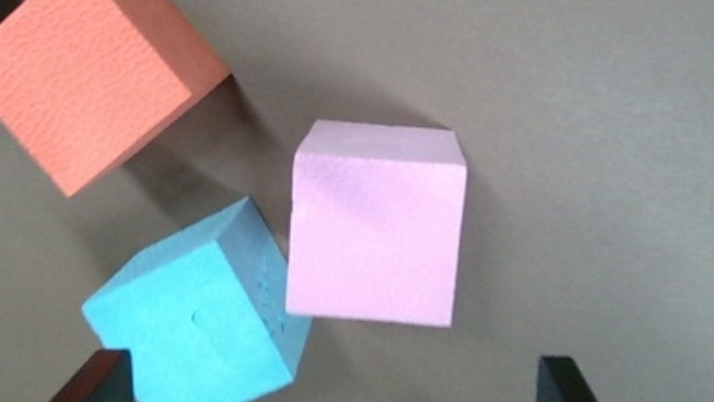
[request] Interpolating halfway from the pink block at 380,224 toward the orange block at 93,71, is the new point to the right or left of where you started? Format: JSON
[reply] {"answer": "left"}
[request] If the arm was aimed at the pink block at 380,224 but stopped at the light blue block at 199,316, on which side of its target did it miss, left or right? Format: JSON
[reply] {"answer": "left"}
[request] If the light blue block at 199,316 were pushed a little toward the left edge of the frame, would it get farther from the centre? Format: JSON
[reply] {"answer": "yes"}
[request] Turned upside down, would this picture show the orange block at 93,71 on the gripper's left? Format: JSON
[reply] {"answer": "no"}
